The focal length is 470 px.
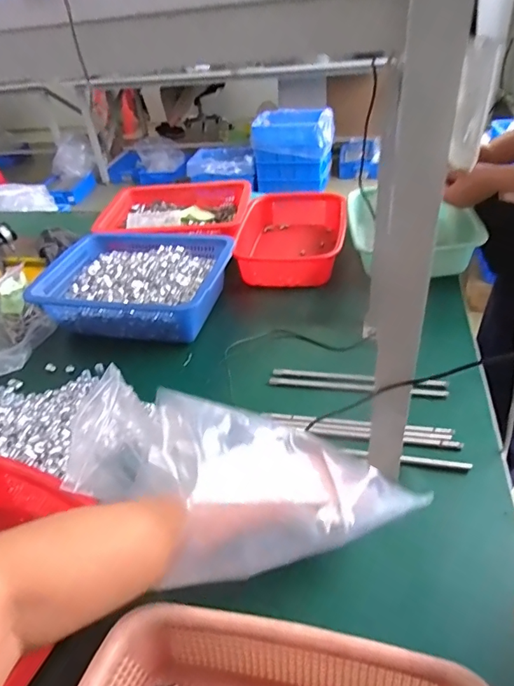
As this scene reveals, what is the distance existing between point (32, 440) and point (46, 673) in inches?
10.82

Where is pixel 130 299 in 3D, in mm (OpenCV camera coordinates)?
(-211, -73, 779)

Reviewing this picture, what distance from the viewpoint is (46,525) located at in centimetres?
32.8

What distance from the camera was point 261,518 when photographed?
387mm

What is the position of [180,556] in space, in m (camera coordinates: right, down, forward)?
(-0.060, 0.167, 0.365)

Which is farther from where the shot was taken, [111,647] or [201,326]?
[201,326]

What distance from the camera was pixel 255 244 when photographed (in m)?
1.00

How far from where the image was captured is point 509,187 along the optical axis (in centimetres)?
75.8

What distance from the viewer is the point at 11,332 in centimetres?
80.9

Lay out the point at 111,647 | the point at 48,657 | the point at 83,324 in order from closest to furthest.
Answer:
the point at 111,647 < the point at 48,657 < the point at 83,324

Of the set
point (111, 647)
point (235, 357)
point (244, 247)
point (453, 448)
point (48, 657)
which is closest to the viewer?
point (111, 647)

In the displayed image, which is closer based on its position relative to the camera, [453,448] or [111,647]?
[111,647]

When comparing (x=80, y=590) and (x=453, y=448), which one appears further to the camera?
(x=453, y=448)

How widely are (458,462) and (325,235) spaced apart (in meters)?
0.65

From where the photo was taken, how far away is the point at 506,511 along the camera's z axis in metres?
0.49

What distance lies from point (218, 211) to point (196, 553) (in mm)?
841

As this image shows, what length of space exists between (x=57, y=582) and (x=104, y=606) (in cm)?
4.4

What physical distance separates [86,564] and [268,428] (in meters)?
0.18

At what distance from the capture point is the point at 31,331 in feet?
2.69

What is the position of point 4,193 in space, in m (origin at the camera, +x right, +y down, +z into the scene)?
(-0.784, -0.462, 1.450)

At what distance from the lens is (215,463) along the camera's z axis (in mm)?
395

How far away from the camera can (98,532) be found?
338 mm

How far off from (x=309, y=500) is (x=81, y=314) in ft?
1.76
